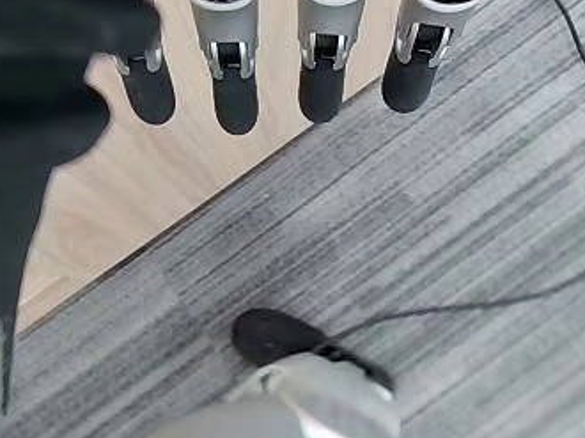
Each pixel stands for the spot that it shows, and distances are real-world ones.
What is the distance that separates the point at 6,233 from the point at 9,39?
0.026 metres

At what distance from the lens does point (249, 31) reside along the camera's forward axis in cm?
14.8

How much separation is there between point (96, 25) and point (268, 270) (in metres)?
0.587

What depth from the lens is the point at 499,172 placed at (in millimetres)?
673

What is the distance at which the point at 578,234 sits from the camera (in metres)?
0.662

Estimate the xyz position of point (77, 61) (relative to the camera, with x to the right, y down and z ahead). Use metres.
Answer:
(-0.025, -0.018, 0.062)

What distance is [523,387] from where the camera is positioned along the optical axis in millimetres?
630

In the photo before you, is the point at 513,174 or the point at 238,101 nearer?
the point at 238,101

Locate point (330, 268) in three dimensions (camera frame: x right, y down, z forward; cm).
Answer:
(4.2, 5.7, 64.6)

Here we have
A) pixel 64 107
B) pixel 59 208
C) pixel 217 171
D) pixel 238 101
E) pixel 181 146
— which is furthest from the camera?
pixel 217 171

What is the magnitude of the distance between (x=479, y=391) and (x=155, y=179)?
1.359 ft

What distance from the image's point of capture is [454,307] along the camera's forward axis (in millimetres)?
643

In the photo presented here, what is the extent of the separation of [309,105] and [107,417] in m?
0.530

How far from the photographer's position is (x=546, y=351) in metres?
0.638

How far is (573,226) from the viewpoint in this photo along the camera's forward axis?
26.14 inches

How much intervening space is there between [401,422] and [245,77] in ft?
1.766

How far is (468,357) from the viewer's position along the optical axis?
2.079ft

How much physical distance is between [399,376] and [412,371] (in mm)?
15

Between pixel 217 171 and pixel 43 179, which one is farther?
pixel 217 171

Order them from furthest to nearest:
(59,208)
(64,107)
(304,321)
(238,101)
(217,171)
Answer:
(304,321)
(217,171)
(59,208)
(238,101)
(64,107)

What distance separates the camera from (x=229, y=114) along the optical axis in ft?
0.604

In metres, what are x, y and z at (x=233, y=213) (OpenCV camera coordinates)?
(-0.070, -0.006, 0.653)

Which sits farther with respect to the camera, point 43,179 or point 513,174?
point 513,174
